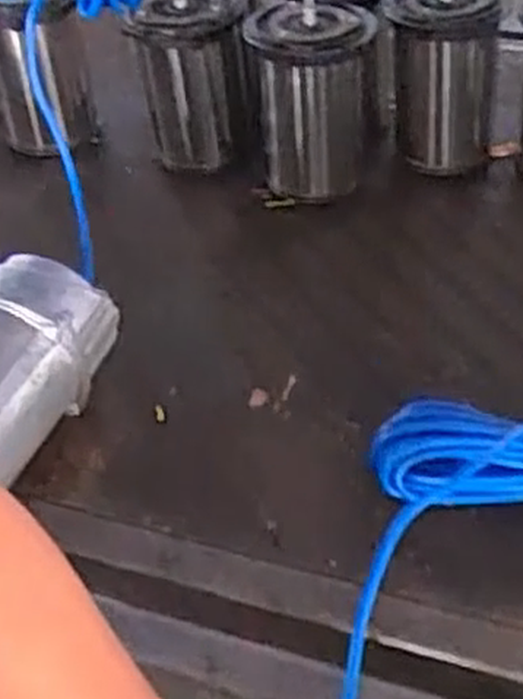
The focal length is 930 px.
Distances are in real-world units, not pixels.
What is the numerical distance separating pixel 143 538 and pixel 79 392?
0.14 meters

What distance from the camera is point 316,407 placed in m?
0.85

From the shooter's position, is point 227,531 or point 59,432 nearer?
point 227,531

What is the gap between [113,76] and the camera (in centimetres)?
134.0

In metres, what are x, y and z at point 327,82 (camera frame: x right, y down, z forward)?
(0.071, -0.288, 0.977)

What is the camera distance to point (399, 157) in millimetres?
1099

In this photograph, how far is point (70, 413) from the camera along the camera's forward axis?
2.752ft

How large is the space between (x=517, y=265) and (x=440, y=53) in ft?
0.82

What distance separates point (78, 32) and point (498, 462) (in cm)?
85.3

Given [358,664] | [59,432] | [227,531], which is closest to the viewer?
[358,664]

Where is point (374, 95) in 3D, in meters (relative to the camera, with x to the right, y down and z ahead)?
(0.128, -0.287, 1.025)

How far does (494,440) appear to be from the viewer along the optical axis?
74.0 centimetres

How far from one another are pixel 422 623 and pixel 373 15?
2.170ft

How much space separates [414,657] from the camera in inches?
26.57

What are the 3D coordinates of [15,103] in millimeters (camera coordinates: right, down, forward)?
(-320, -319, 1195)

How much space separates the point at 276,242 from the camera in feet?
3.43

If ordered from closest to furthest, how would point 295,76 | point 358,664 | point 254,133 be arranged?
point 358,664
point 295,76
point 254,133

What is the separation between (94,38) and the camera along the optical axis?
1284 millimetres

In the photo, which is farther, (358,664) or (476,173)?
(476,173)

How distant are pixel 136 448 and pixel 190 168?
1.475ft

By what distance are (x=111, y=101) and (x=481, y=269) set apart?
67.2 cm

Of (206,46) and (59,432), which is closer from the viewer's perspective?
(59,432)

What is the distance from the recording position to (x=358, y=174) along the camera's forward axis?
1090mm
